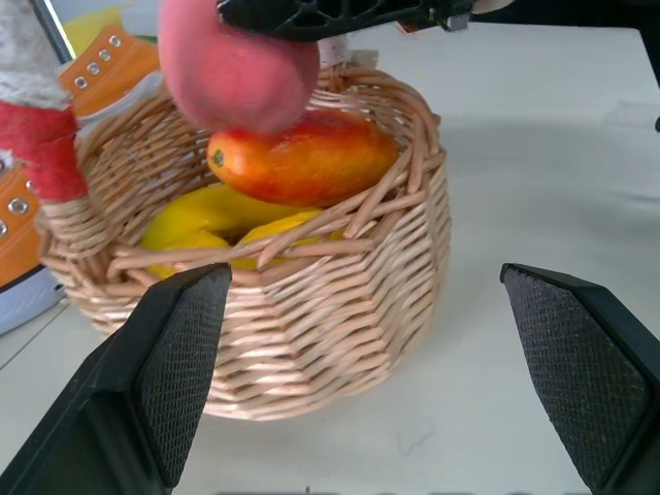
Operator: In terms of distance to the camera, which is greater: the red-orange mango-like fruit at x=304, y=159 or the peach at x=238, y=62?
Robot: red-orange mango-like fruit
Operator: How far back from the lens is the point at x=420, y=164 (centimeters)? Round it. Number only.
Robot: 16
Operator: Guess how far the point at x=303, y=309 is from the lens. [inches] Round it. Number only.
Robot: 6
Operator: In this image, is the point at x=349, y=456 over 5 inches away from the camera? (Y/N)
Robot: Y
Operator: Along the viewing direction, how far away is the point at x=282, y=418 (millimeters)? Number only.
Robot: 196
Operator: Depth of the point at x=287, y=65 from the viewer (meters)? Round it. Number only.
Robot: 0.15
